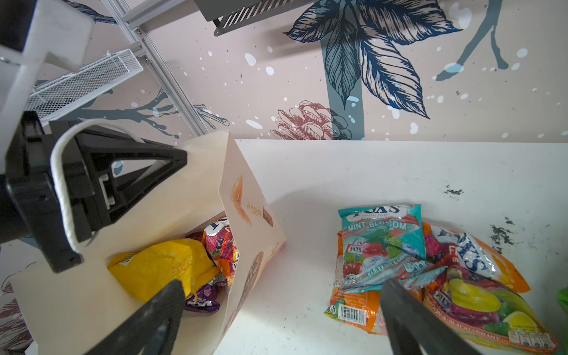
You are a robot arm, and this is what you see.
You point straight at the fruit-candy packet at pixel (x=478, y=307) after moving 21.8 centimeters right and 13.6 centimeters down.
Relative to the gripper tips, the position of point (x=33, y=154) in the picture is higher.
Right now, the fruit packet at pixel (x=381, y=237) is 25.1 centimeters from the gripper tips.
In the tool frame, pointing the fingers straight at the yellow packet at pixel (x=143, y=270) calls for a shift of 18.5 centimeters left and 13.9 centimeters down.
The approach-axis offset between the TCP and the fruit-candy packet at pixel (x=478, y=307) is 7.1 centimeters.
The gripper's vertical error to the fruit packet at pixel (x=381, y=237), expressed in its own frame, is 12.3 centimeters down.
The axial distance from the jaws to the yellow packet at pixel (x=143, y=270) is 12.4 centimeters.
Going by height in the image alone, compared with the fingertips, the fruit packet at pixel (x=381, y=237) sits higher.
